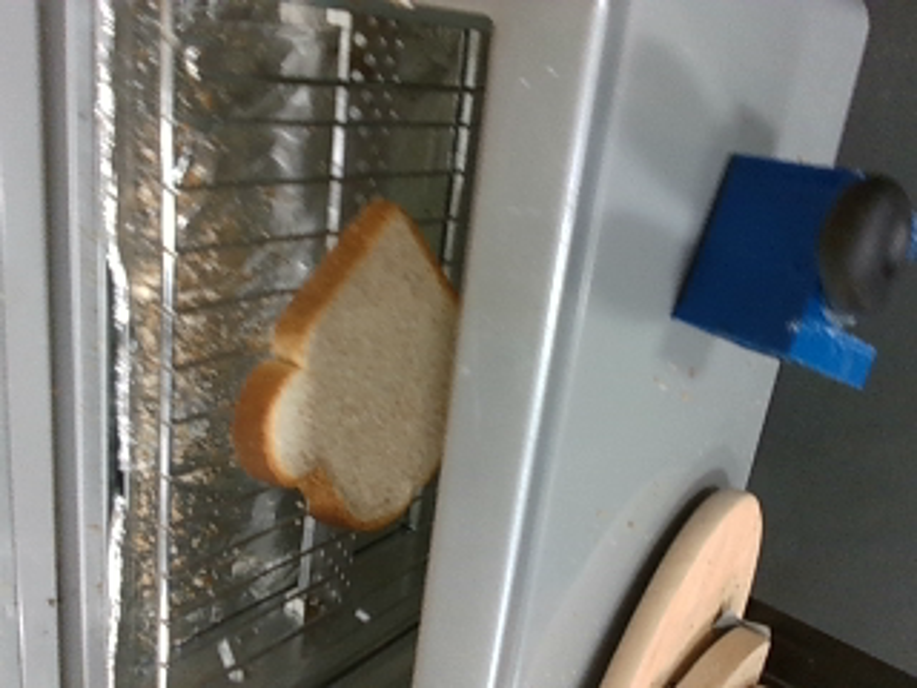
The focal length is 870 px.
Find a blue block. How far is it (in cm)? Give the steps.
Pixel: (752, 285)
Endpoints: (766, 354), (833, 171)
Size in the image = sqrt((833 - 766)**2 + (354 - 171)**2) = 195 px
Real size ~ 5.0 cm
Distance = focal length * real size / size in the image = 870 * 5.0 / 195 = 22.3 cm
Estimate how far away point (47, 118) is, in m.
0.27
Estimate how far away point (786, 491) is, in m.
0.52
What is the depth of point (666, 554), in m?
0.32
